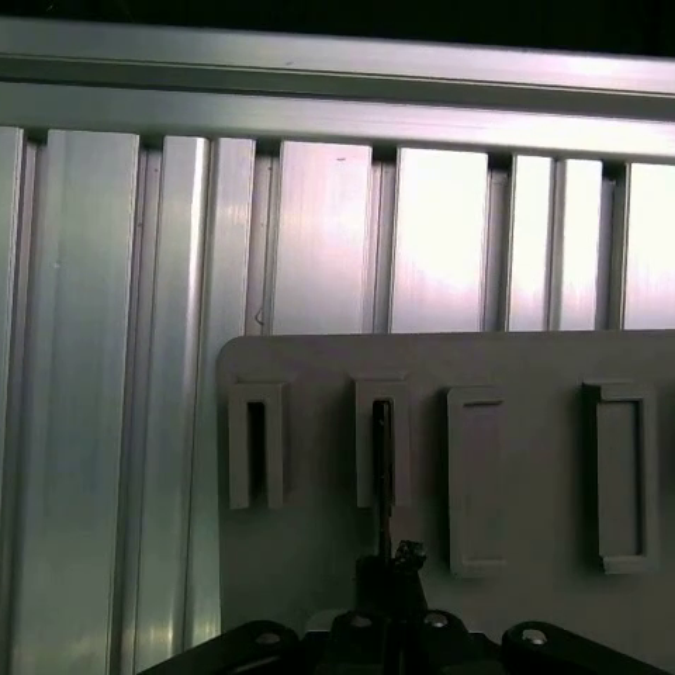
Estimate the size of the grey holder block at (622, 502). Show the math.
Real size ≈ 5.9 cm
Opposite edges: (619, 383), (625, 573)
Size in pixels = √((625 − 619)² + (573 − 383)²) = 190 px
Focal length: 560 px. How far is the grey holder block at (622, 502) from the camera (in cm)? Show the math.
Depth = focal length × real size / size in pixels = 560 × 5.9 / 190 = 17.4 cm
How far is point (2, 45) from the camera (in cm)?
18.4
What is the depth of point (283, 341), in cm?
18.1
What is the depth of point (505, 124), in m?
0.189
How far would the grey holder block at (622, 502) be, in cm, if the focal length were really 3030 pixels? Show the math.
Depth = focal length × real size / size in pixels = 3030 × 5.9 / 190 = 94.1 cm
